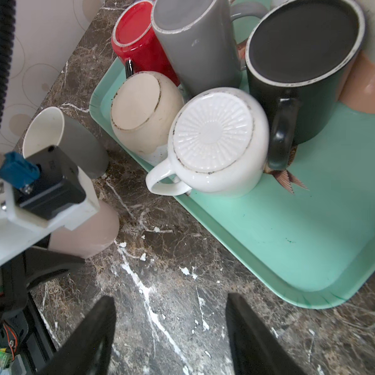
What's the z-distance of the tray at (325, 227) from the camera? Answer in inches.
It's roughly 8.6 inches from the lens.

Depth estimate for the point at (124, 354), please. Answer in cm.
The point at (124, 354) sits about 26.1 centimeters away.

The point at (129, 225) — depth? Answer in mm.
I'd estimate 303 millimeters.

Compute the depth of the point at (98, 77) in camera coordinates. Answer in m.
0.414 meters.

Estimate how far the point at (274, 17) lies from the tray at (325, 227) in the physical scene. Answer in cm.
Straight line: 18.4 centimeters.

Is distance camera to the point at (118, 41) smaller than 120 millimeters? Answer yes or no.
No

